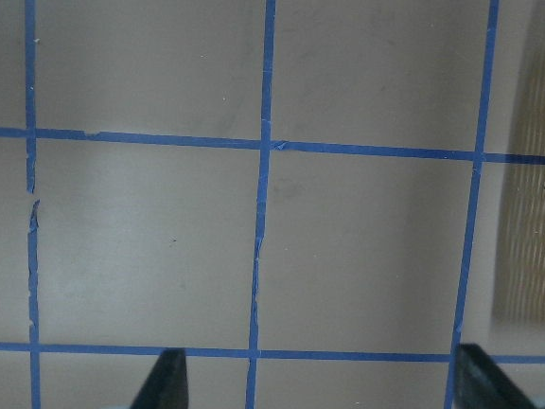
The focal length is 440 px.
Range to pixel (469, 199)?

492 millimetres

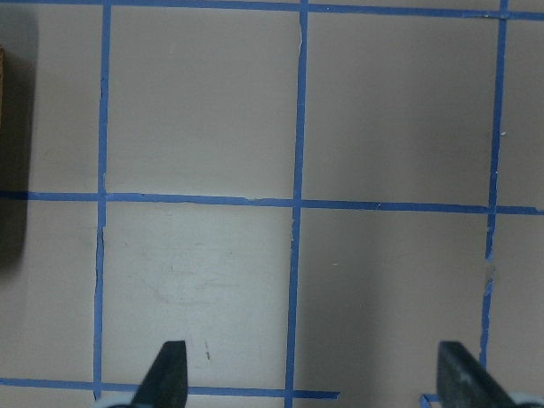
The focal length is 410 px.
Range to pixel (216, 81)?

506 millimetres

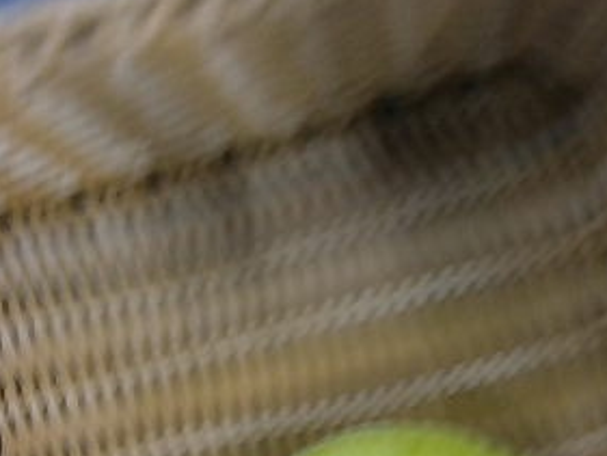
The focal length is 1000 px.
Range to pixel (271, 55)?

229 millimetres

